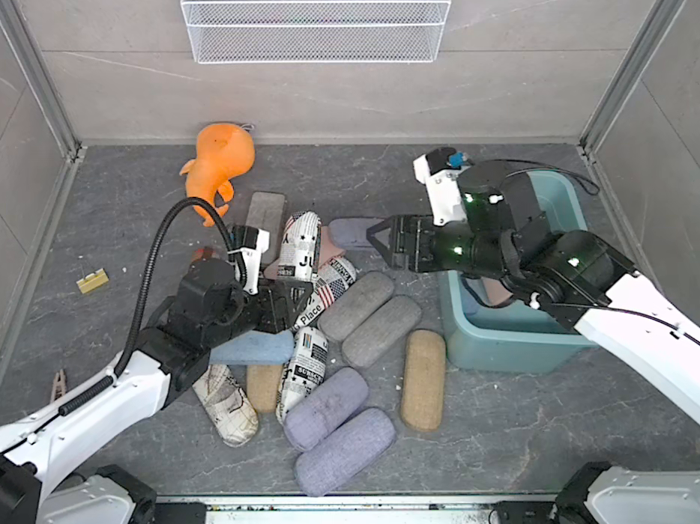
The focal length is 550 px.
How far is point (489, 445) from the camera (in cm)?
83.0
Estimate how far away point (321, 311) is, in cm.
93.2
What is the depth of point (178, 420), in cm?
85.1
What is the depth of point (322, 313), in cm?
93.1
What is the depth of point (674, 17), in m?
1.003
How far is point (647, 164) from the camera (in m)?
1.087
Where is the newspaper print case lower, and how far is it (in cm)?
(308, 367), 86.1 cm
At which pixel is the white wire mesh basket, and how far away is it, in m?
(233, 18), 0.901 m
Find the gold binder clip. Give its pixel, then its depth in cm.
(90, 282), 98.8 cm
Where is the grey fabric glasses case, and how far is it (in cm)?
(390, 324), 91.6 cm
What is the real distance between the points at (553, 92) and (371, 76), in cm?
39.8
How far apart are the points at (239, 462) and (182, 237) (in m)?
0.432
